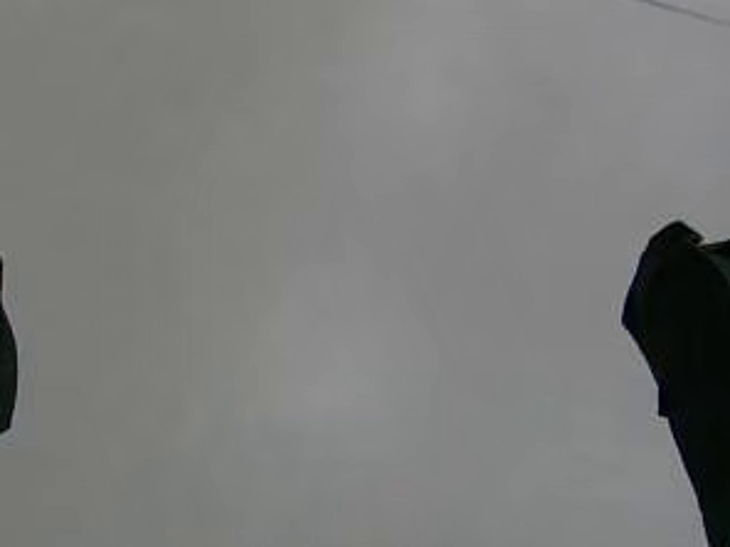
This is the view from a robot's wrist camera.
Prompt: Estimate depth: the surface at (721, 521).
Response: Approx. 9.9 centimetres.

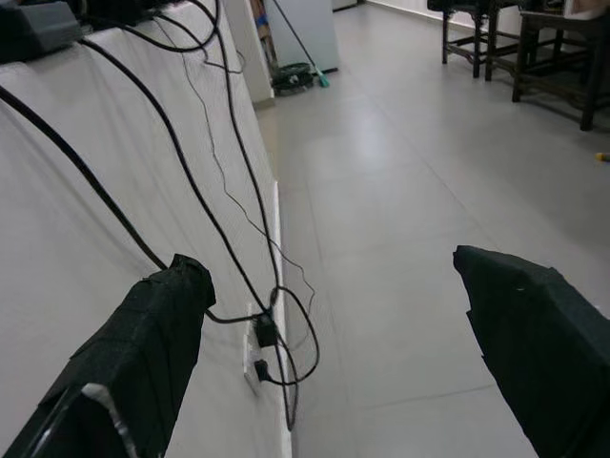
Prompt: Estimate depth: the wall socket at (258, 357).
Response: Approx. 68.9 centimetres.

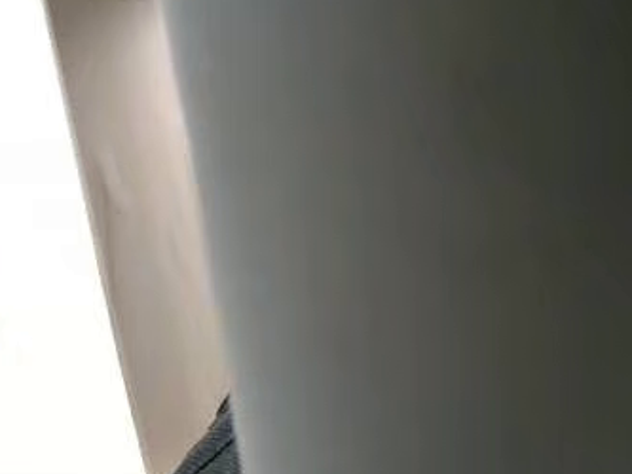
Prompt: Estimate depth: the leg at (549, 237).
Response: Approx. 4.6 centimetres.

